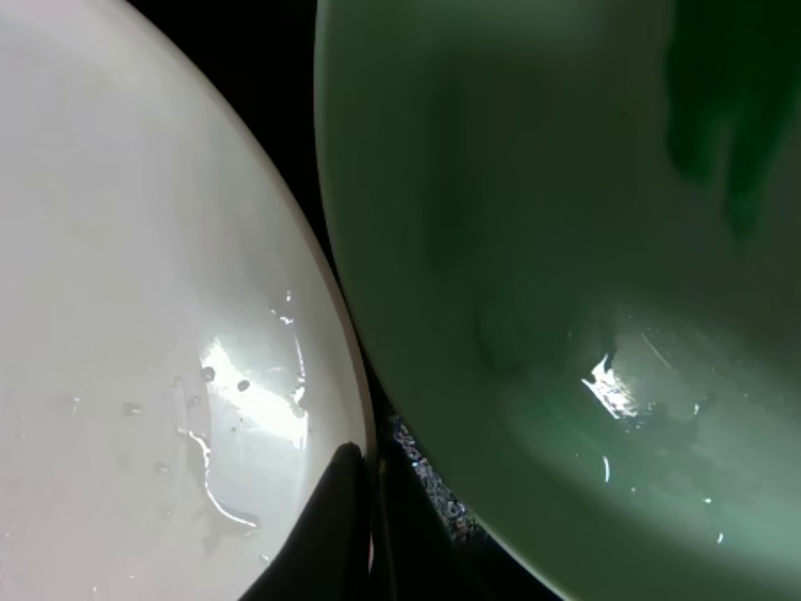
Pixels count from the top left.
Gripper aimed at the white plate @ column 71, row 316, within 1.7 in? Yes or no? Answer: No
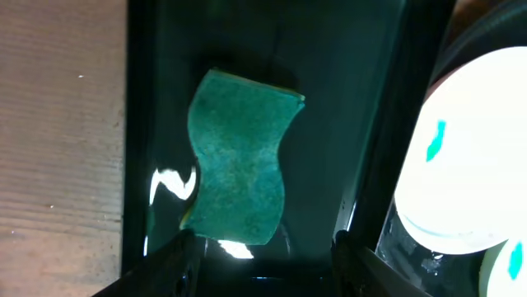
Gripper aimed at the sponge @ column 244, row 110, within 2 in? Yes or no? Answer: Yes
